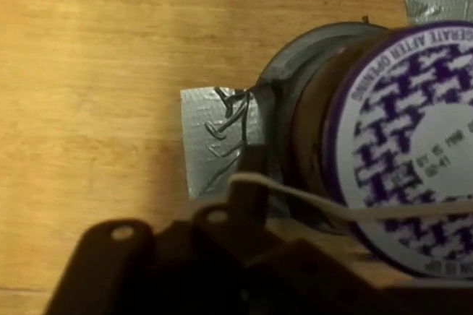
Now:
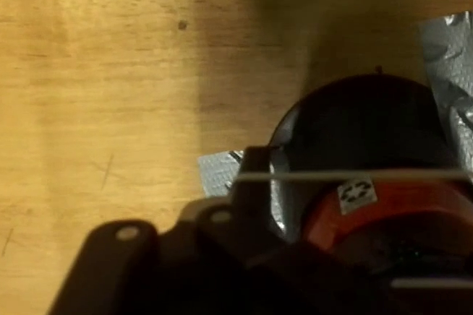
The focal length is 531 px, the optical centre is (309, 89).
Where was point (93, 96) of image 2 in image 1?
[88, 14]
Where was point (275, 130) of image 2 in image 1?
[265, 68]
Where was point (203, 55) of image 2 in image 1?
out of view
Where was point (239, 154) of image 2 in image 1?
[224, 92]
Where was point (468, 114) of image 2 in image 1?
hidden
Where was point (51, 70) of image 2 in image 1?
out of view
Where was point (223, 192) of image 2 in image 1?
[202, 132]
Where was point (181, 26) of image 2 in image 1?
out of view
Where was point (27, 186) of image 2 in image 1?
out of view
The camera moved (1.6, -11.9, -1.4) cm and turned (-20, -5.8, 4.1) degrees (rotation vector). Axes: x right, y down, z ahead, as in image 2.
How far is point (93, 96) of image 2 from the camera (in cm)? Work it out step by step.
Match in image 1: (88, 14)
Lens distortion: small
Without the rotation = (88, 14) rotated by (20, 5.8, -4.1) degrees = (116, -170)
Shift in y = -170 - 96 = -266 px
Pixels from centre = -170 - 89 = -259 px
Depth = (focal length × move down - pixels from centre × move ahead) / shift = (531 × (-11.9) - (-259) × (-1.4)) / (-266) = (-6318.9 - 362.6) / (-266) = -6681.5 / (-266) = 25.1 cm
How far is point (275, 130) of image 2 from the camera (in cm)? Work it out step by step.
Match in image 1: (265, 68)
Lens distortion: small
Without the rotation = (265, 68) rotated by (20, 5.8, -4.1) degrees = (310, -126)
Shift in y = -126 - 130 = -256 px
Pixels from centre = -126 - 89 = -215 px
Depth = (focal length × move down - pixels from centre × move ahead) / shift = (531 × (-11.9) - (-215) × (-1.4)) / (-256) = (-6318.9 - 301) / (-256) = -6619.9 / (-256) = 25.9 cm
